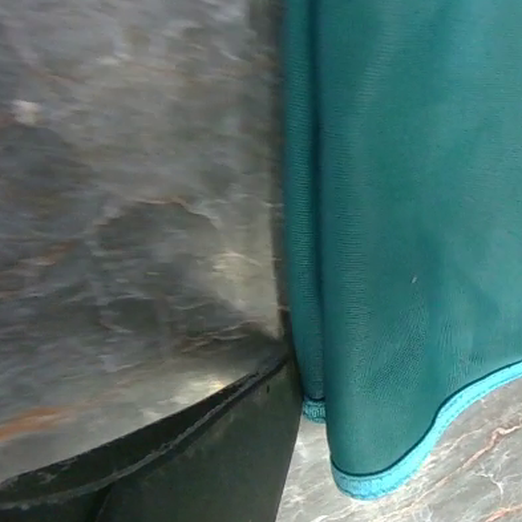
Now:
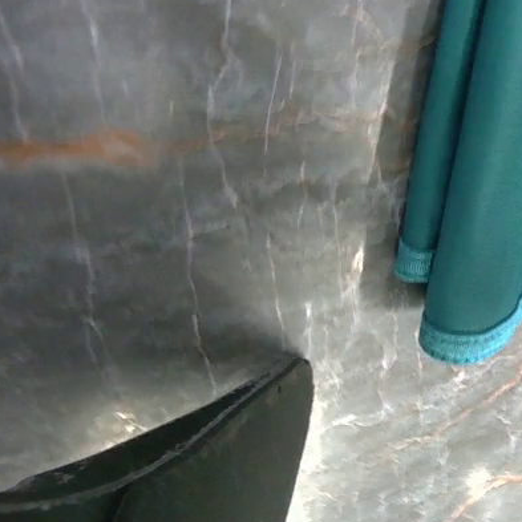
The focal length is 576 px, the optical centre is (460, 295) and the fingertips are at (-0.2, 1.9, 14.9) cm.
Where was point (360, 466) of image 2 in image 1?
out of view
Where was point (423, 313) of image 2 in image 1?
[330, 458]
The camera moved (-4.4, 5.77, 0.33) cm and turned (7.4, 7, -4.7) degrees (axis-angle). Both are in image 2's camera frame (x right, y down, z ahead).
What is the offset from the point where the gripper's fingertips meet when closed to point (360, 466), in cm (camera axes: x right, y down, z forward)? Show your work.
Same point in image 1: out of view, so can't triangulate
Depth by eye ≈ 18.9 cm
Right of the camera = (x - centre x) * depth / focal length = (360 - 460) * 18.9 / 576 = -3.3 cm
Down from the camera = (y - centre y) * depth / focal length = (466 - 295) * 18.9 / 576 = 5.6 cm
Offset = (right, down, depth) - fingertips = (-3.3, 5.6, 18.9) - (-0.2, 1.9, 14.9) = (-3.1, 3.7, 4.0) cm
Would closing now pinch that exact spot? no
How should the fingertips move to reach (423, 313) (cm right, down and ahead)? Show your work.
Same point in image 1: (330, 458)
Lens distortion: small
Without the rotation = (330, 458) rotated by (-7.4, -7, 4.7) degrees = (228, 535)
Disparity in y = 535 - 313 = 222 px
Pixels from centre = 535 - 295 = 240 px
Depth = (focal length * move down - pixels from centre * move ahead) / disparity = (576 * 5.77 - 240 * 0.33) / 222 = (3323.52 - 79.2) / 222 = 3244.32 / 222 = 14.6 cm
Right of the camera = (x - centre x) * depth / focal length = (423 - 460) * 14.6 / 576 = -0.9 cm
Down from the camera = (y - centre y) * depth / focal length = (313 - 295) * 14.6 / 576 = 0.5 cm
Offset = (right, down, depth) - fingertips = (-0.9, 0.5, 14.6) - (-0.2, 1.9, 14.9) = (-0.7, -1.4, -0.3) cm
Would closing now pinch that exact spot? maybe
